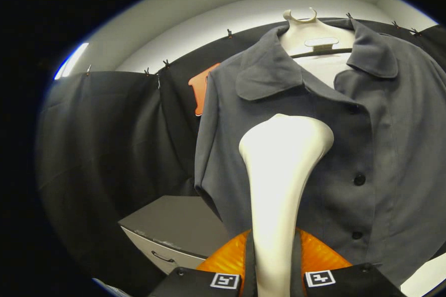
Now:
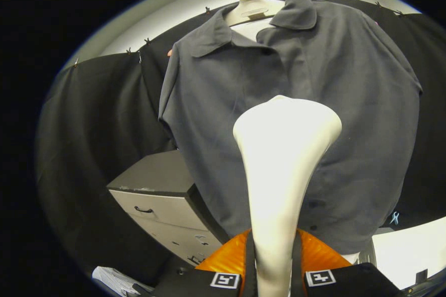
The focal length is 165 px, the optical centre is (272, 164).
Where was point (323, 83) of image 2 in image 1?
[409, 155]
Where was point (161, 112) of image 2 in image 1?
[200, 174]
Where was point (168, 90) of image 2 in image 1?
[208, 145]
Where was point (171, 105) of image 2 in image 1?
[213, 168]
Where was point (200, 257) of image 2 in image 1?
out of view
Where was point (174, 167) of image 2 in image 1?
[201, 222]
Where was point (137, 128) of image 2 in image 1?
[155, 163]
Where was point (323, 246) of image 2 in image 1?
on the gripper
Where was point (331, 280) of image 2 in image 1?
on the gripper
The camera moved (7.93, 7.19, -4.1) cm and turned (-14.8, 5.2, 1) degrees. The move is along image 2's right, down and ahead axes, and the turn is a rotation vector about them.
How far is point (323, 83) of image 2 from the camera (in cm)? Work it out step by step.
Same point in image 1: (409, 155)
Lens distortion: too large to triangulate
Estimated depth ≈ 19.4 cm
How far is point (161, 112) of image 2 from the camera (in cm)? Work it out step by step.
Same point in image 1: (200, 174)
Lens distortion: too large to triangulate
Estimated depth ≈ 22.1 cm
